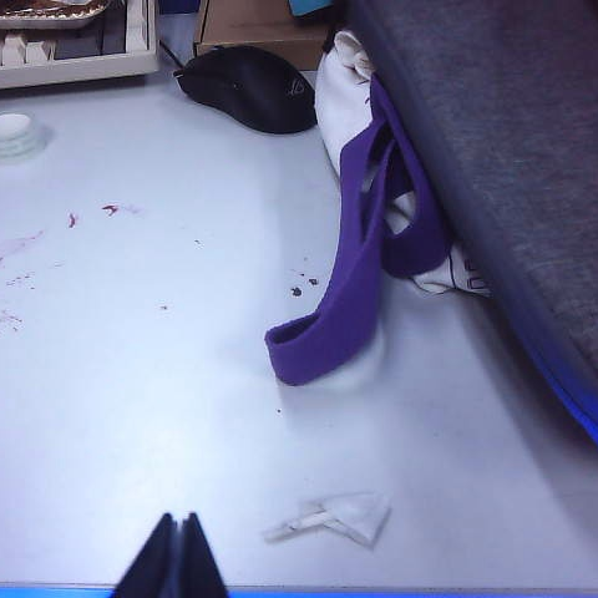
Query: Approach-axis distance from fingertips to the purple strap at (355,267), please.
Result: 5.7 inches ahead.
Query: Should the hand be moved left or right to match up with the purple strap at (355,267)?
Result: My answer: right.
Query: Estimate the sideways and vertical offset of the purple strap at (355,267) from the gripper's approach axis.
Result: It's 2.3 inches right and 1.2 inches down in the gripper's frame.
